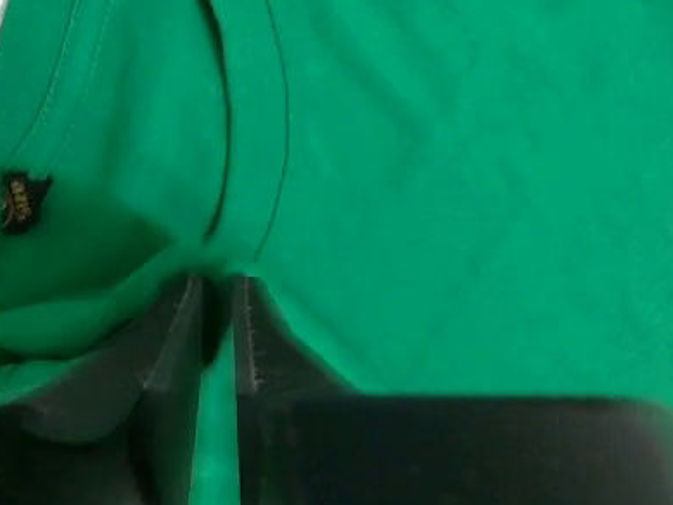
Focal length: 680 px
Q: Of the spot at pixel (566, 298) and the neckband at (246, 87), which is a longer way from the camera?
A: spot at pixel (566, 298)
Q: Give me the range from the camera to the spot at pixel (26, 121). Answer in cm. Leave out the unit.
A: 15.4
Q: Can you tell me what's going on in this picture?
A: Dark, blurry gripper jaws are positioned over a green garment, close to its collar and a small black label.
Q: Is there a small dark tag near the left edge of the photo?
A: Yes, there is.
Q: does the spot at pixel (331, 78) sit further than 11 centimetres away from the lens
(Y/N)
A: Y
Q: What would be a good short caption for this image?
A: A gripper reaches for the collar of a green shirt.
